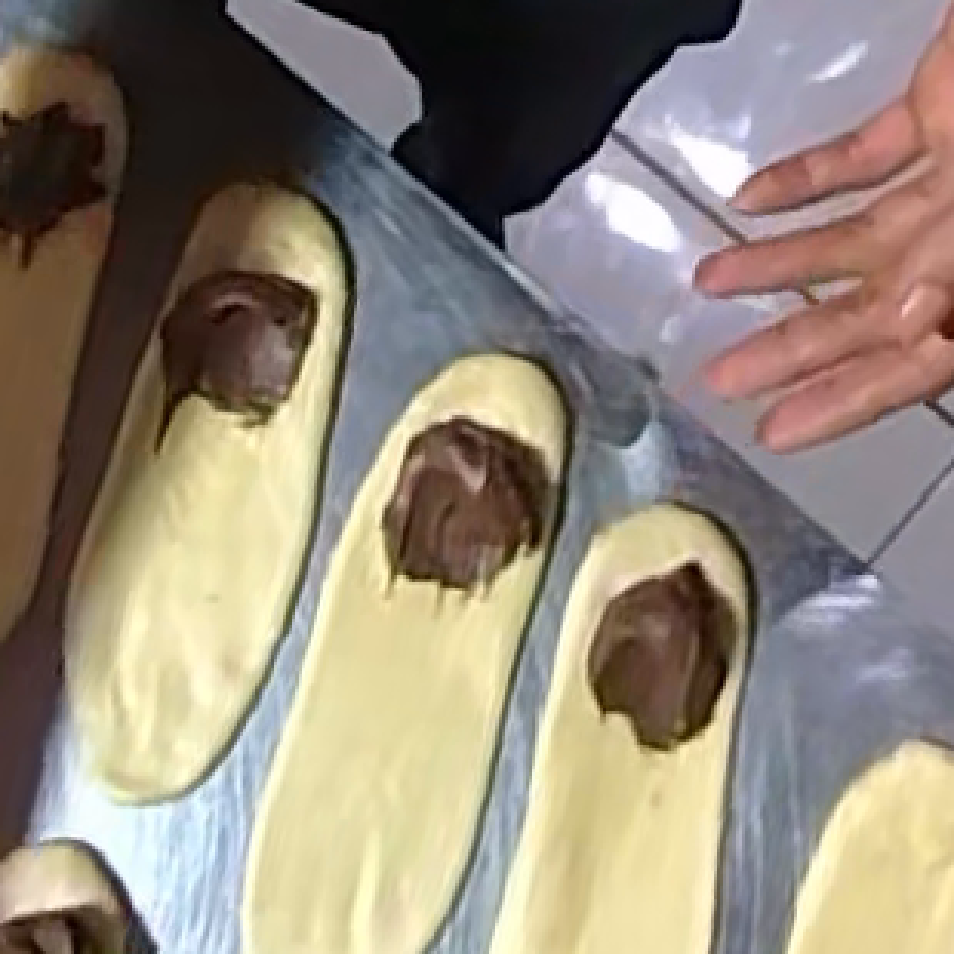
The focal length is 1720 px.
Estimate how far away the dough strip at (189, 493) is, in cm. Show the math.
Edges: (307, 195), (116, 802)
True span ≈ 19.9 cm
Apparent span = √((307 - 116)² + (802 - 195)²) = 636 px
Depth = focal length · true span / apparent span = 1720 · 19.9 / 636 = 53.8 cm
